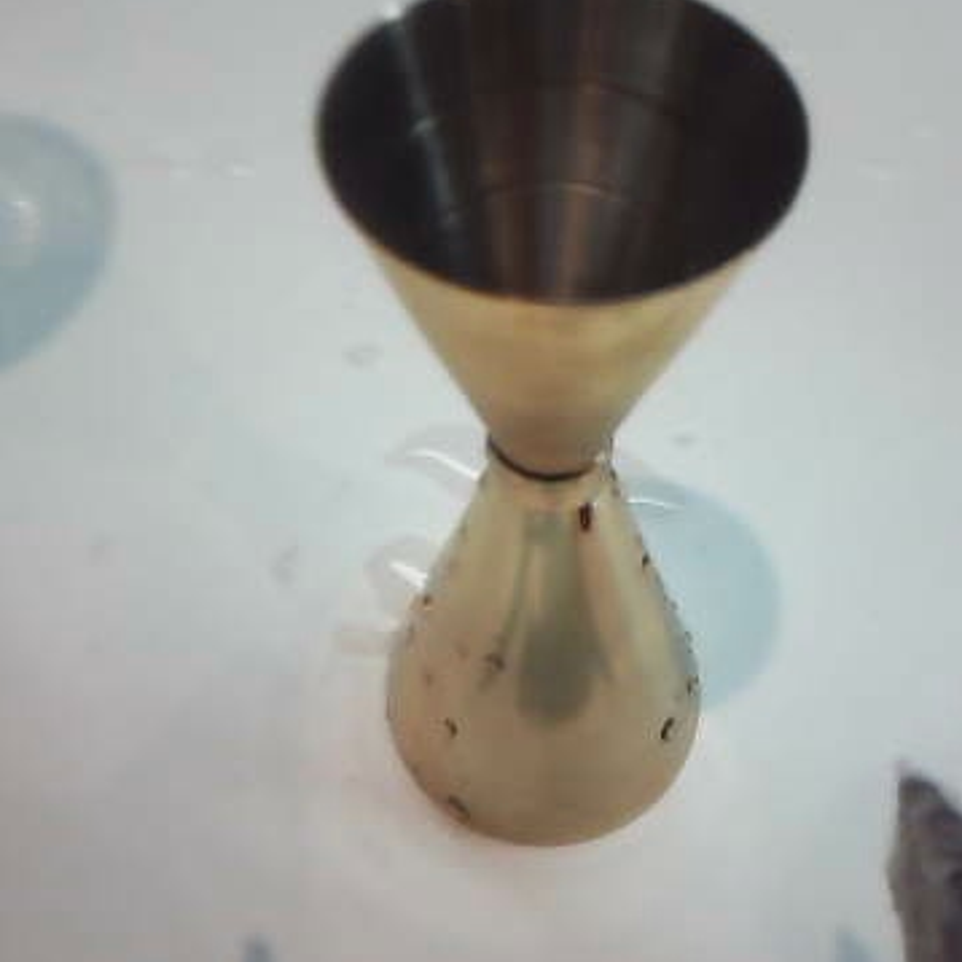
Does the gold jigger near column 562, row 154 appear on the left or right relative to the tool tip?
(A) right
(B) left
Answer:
(A) right
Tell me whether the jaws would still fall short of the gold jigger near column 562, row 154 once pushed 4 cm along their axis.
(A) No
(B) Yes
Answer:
(B) Yes
